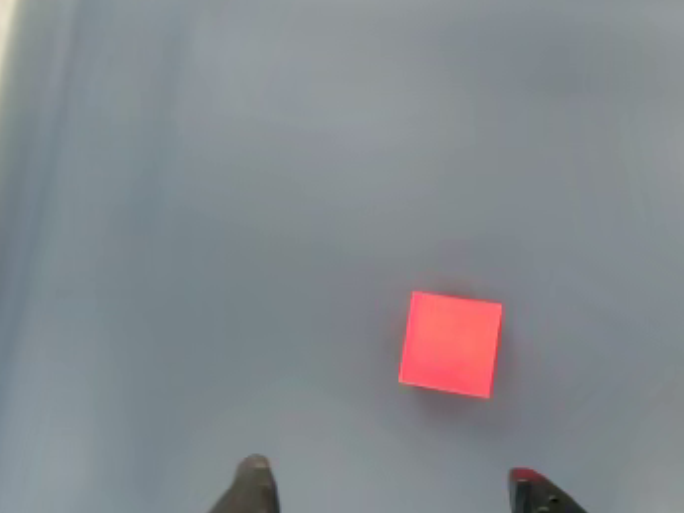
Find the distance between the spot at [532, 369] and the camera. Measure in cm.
17.1
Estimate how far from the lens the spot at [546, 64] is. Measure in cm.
19.9
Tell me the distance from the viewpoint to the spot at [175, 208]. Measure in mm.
223
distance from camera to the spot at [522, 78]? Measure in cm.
20.0
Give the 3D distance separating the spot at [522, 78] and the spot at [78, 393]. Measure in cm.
22.1
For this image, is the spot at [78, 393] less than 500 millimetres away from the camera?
yes
